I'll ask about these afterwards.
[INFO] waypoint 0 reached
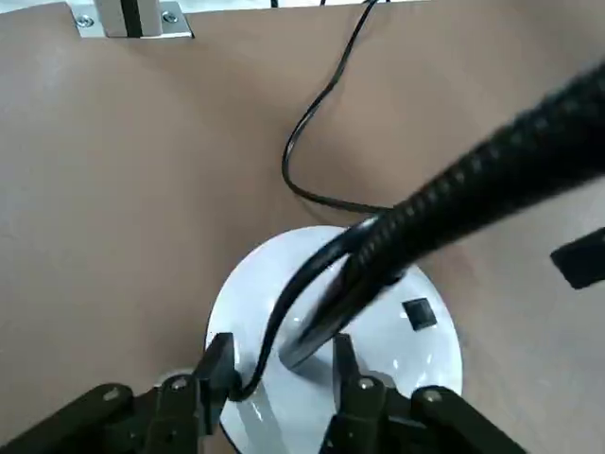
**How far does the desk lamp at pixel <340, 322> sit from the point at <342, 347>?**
Best guess: 1.5 in.

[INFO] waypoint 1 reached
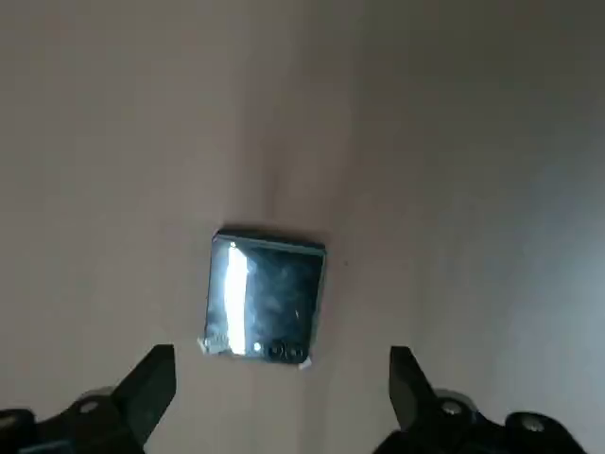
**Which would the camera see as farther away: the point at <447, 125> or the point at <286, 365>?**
Probably the point at <286, 365>.

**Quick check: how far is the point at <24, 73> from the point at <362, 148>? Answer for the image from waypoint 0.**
~9.1 in

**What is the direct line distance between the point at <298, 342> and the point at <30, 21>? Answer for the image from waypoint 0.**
My estimate is 11.4 in.

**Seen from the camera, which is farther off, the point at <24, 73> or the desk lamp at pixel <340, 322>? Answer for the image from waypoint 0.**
The point at <24, 73> is the farther one.

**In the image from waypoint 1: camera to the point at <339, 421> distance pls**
About 10.7 in.

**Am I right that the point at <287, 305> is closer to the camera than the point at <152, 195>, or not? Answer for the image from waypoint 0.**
Yes.

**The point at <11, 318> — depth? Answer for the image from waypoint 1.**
Estimated at 10.4 in.

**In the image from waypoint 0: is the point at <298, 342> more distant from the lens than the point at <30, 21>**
No.

